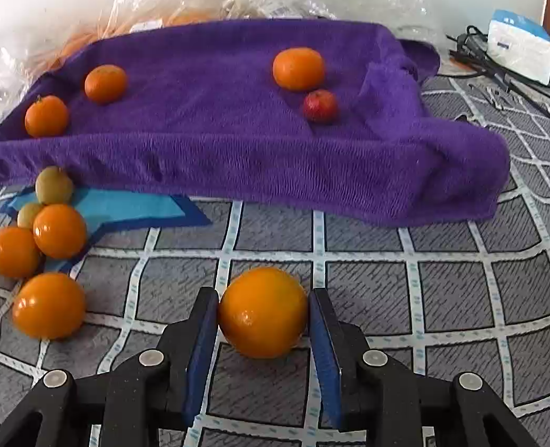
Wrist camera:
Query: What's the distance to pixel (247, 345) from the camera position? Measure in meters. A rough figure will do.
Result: 0.10 m.
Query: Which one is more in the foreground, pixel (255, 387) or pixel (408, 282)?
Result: Pixel (255, 387).
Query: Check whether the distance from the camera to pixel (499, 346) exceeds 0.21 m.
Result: No.
